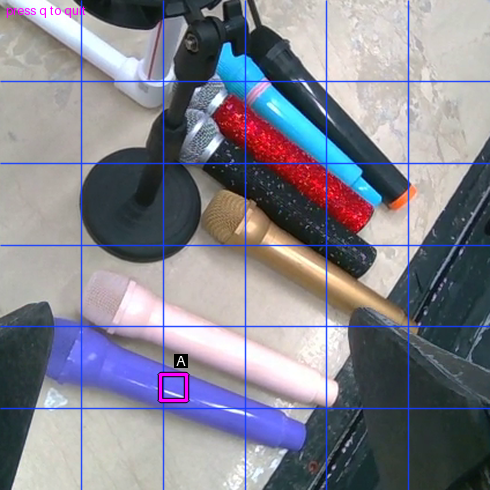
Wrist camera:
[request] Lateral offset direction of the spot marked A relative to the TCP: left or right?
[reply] In this image, the spot marked A sits on the gripper's left.
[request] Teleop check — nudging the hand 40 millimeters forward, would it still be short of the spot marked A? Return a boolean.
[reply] True
